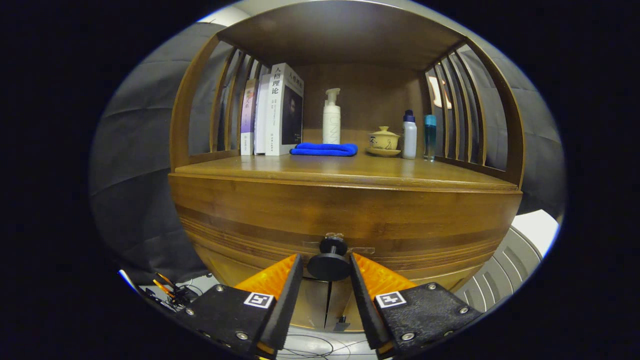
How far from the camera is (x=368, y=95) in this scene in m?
0.424

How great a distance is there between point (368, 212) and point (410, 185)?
48 millimetres

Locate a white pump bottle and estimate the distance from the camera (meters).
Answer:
(331,117), 0.361 meters

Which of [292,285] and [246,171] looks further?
[246,171]

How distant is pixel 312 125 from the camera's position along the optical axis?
1.570 ft

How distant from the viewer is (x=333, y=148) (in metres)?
0.339

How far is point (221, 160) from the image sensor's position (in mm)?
265

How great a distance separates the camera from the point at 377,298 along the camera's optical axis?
60mm

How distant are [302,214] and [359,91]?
1.577ft

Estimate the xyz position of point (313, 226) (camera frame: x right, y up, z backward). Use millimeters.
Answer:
(-10, -44, -152)

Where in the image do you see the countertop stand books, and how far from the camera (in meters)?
(274, 112), 0.308 meters

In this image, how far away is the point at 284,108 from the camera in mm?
321

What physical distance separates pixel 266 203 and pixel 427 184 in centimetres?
15.8

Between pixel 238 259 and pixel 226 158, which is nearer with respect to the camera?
pixel 238 259

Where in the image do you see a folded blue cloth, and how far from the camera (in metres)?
(325, 149), 0.343 metres

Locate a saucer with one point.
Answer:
(384, 153)

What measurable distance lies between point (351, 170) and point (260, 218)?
0.112m

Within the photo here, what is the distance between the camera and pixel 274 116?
31.1 centimetres

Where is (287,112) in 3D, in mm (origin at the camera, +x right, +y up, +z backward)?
(-87, 200, -344)

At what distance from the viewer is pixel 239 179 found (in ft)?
0.510

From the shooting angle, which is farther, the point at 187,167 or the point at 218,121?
the point at 218,121

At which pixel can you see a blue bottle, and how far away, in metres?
(430,136), 0.349 metres
